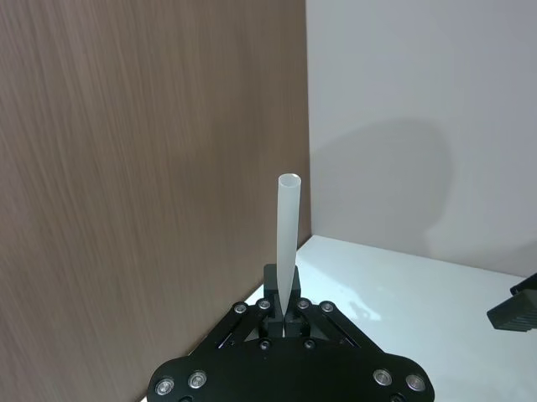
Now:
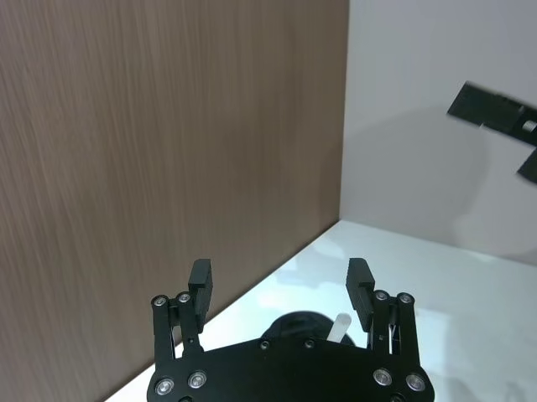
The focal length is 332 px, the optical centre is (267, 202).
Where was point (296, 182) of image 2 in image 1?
[262, 203]
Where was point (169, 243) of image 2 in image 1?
[123, 290]
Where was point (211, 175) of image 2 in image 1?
[165, 212]
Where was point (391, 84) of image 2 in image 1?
[353, 97]
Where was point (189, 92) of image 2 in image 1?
[133, 129]
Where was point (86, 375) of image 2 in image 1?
out of view
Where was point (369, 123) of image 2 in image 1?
[334, 137]
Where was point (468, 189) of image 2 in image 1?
[435, 200]
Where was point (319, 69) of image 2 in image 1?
[278, 86]
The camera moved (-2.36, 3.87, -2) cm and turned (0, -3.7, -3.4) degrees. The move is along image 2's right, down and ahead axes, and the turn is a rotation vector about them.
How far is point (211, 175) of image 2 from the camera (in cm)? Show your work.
In image 1: (165, 212)
Lens distortion: small
Without the rotation = (165, 212) rotated by (0, 3.7, 3.4) degrees = (188, 206)
Parallax in y = 206 - 175 = 31 px
Pixels from centre = 206 - 202 = 4 px
Depth = (focal length · move down - pixels from centre · move ahead) / parallax = (332 · 3.87 - 4 · (-2)) / 31 = (1284.84 - (-8)) / 31 = 1292.84 / 31 = 41.7 cm
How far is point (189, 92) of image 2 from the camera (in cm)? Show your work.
In image 1: (133, 129)
Lens distortion: small
Without the rotation = (133, 129) rotated by (0, 3.7, 3.4) degrees = (162, 124)
Parallax in y = 124 - 92 = 32 px
Pixels from centre = 124 - 202 = -78 px
Depth = (focal length · move down - pixels from centre · move ahead) / parallax = (332 · 3.87 - (-78) · (-2)) / 32 = (1284.84 - 156) / 32 = 1128.84 / 32 = 35.3 cm
